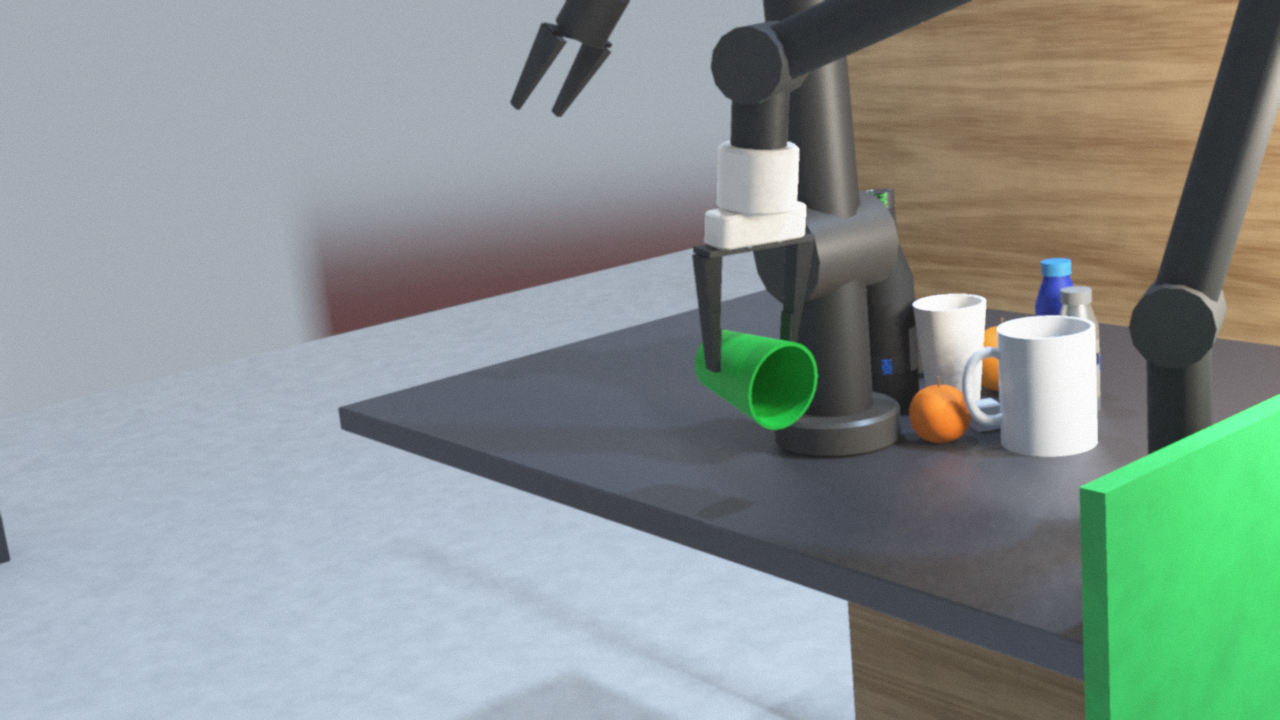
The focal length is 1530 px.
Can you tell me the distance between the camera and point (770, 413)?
136.3 centimetres

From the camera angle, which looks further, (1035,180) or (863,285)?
(1035,180)

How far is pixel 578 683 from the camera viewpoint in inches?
115.92

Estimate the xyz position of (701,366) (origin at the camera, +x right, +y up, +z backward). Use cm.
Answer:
(5.5, -0.6, -137.8)

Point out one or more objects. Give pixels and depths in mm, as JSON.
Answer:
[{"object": "cup", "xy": [950, 337], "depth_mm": 1564}]

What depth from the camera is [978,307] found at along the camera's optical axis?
156.2 centimetres

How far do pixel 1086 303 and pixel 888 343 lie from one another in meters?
0.205

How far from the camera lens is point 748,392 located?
1311 mm

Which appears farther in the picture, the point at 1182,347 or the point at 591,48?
the point at 591,48

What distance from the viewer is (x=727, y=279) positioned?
260.75 inches

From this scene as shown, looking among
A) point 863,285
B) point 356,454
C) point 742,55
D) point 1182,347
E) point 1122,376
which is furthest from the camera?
point 356,454

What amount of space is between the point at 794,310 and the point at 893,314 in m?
0.265

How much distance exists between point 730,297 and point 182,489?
2.582m

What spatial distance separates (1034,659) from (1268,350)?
78.8cm

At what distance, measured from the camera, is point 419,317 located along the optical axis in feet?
21.196

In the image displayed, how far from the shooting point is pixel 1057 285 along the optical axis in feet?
5.179

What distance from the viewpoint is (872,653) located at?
98.61 inches

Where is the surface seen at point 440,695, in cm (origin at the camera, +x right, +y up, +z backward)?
(-38.5, -64.8, -295.1)
